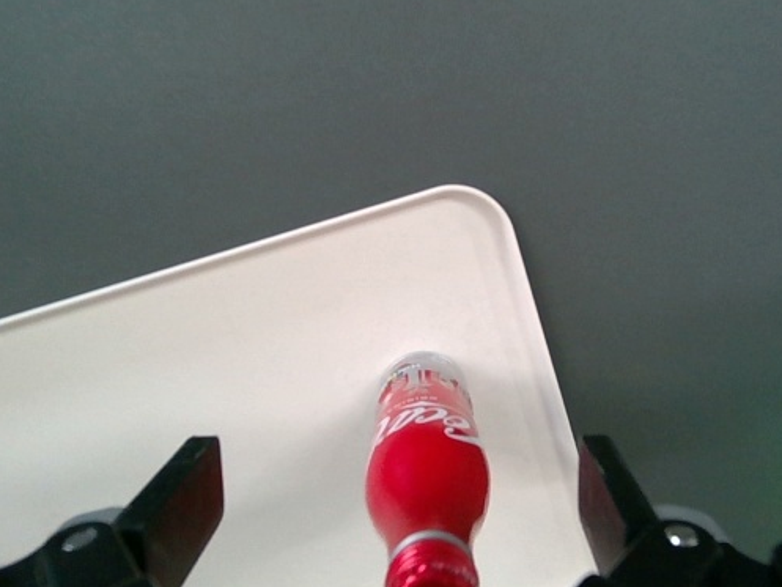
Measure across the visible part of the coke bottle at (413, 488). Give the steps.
Physical size ≈ 4.2 cm
Endpoints: (365, 488), (488, 488)
Size in pixels = 488 - 365 = 123 px
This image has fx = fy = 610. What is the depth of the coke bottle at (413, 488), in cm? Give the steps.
Distance = focal length × physical size / size in pixels = 610 × 4.2 / 123 = 20.8 cm
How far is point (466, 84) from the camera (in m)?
0.34
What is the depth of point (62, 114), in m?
0.32
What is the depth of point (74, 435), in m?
0.34
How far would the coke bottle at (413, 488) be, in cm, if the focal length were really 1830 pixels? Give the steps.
Distance = focal length × physical size / size in pixels = 1830 × 4.2 / 123 = 62.5 cm
